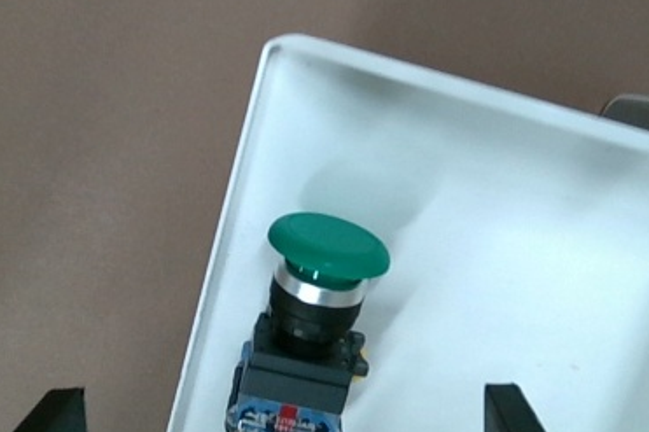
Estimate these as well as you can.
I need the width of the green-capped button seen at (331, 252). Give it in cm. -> About 3.6 cm.
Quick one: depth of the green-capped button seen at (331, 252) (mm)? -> About 199 mm.
